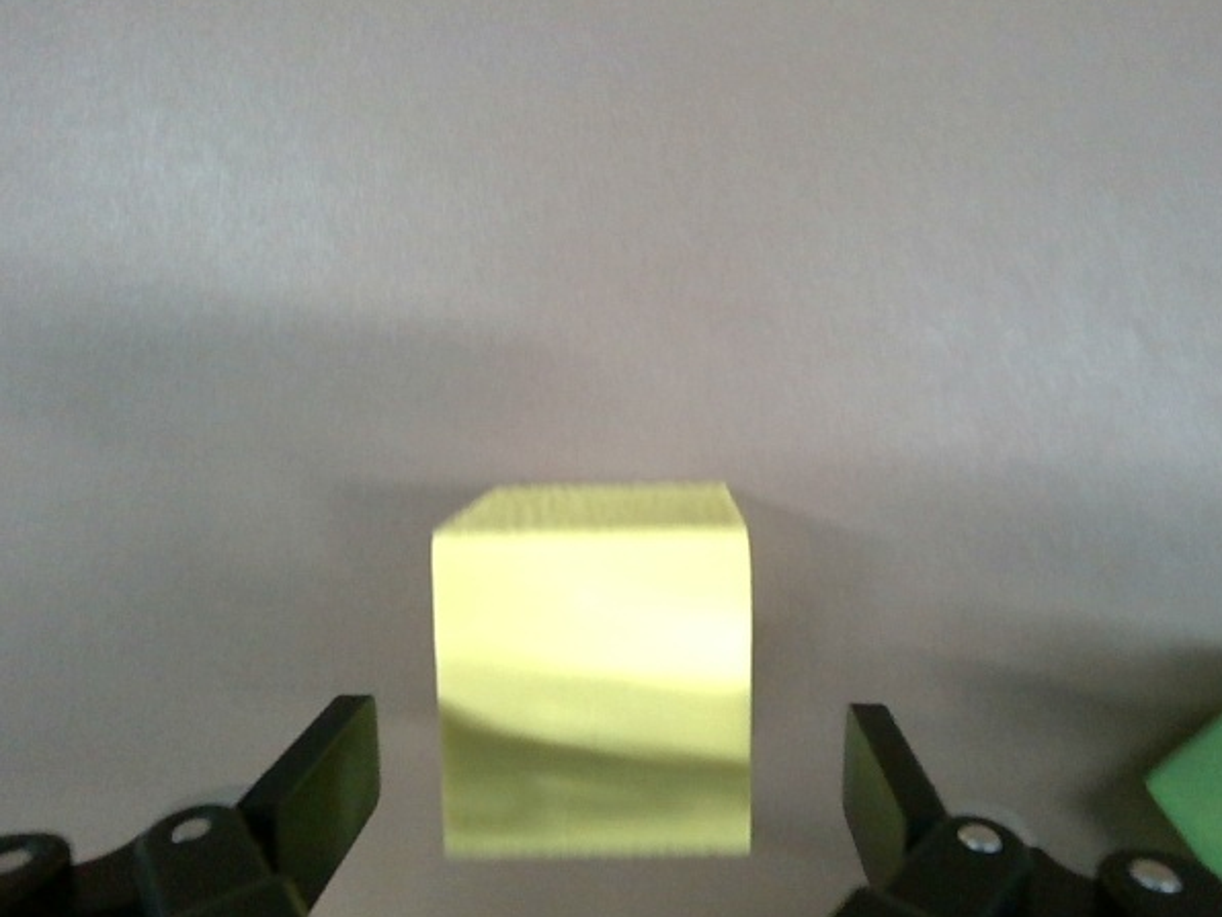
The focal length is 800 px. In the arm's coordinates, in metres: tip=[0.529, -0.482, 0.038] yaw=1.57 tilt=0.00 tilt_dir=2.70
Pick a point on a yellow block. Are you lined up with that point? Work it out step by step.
Yellow block: pixel (595, 602)
Where the gripper would land: (612, 742)
Error right in the image ≈ -0.001 m
Error up in the image ≈ 0.036 m
Image right, in the arm's axes = (cos(yaw), sin(yaw)) = (cos(1.57), sin(1.57)) = (0.001, 1.000)
Image up, in the arm's axes = (-sin(yaw), cos(yaw)) = (-1.000, 0.001)
Move = error right * image right + error up * image up = -0.001 * (0.001, 1.000) + 0.036 * (-1.000, 0.001) = (-0.036, -0.001) m
New position = tip + move = (0.529, -0.482) + (-0.036, -0.001) = (0.493, -0.483) m
Distance to move = sqrt((-0.036)^2 + (-0.001)^2) = 0.036 m
Lined up (within 0.02 m)? 0.036 >= 0.02, so no
